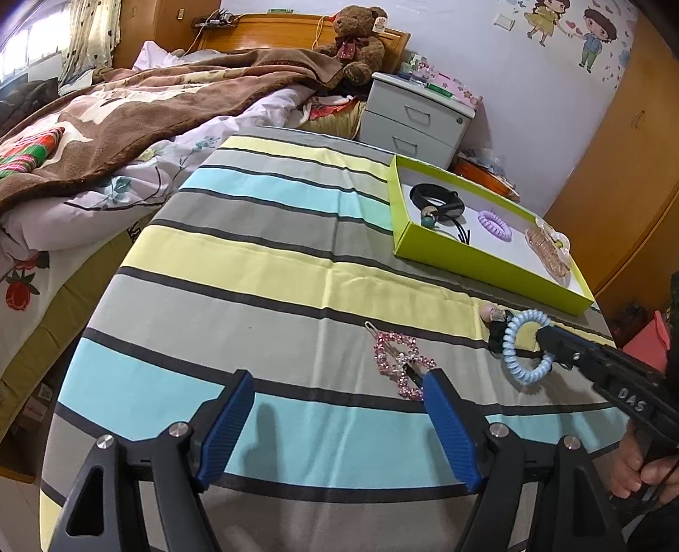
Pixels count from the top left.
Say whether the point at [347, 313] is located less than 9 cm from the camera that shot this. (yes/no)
No
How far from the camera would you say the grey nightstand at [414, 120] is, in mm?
Approximately 904 mm
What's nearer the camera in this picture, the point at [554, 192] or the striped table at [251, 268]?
The striped table at [251, 268]
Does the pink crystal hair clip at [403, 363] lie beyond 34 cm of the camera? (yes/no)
No
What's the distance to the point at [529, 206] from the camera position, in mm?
Approximately 1262 mm
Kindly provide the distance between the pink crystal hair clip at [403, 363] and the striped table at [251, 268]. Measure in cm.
Approximately 11.5 cm
